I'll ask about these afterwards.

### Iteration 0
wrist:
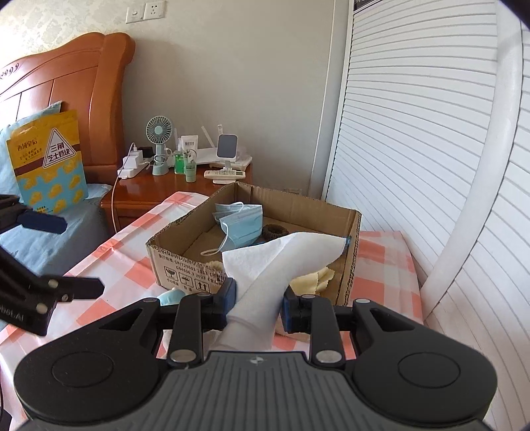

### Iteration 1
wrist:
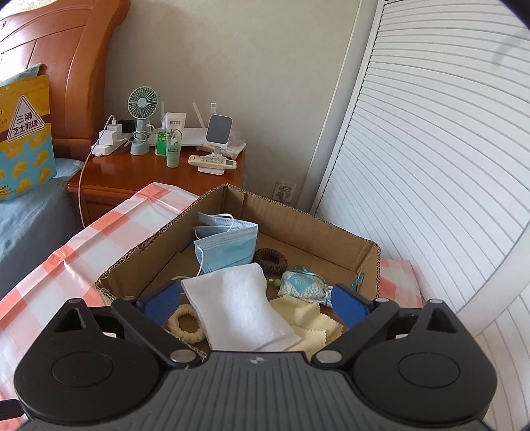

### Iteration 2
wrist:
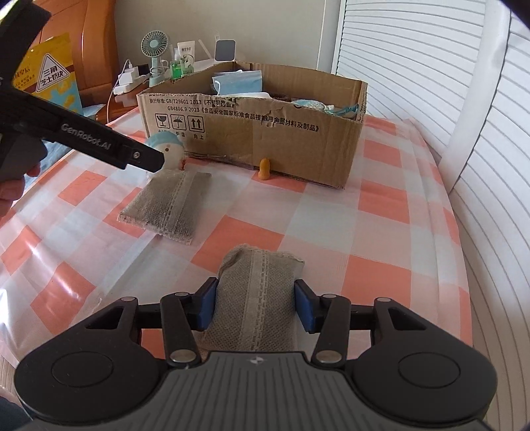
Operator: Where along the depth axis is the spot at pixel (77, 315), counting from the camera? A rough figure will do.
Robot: 14 centimetres.
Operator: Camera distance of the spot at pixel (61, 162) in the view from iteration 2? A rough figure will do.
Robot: 27 centimetres.
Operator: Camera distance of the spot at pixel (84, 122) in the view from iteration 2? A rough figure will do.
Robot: 12 centimetres.
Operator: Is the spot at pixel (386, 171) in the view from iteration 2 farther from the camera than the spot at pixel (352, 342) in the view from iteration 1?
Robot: Yes.
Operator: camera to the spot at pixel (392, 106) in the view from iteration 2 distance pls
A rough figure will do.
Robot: 49 centimetres.
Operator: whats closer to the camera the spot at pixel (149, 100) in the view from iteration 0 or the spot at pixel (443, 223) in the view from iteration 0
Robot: The spot at pixel (443, 223) in the view from iteration 0.
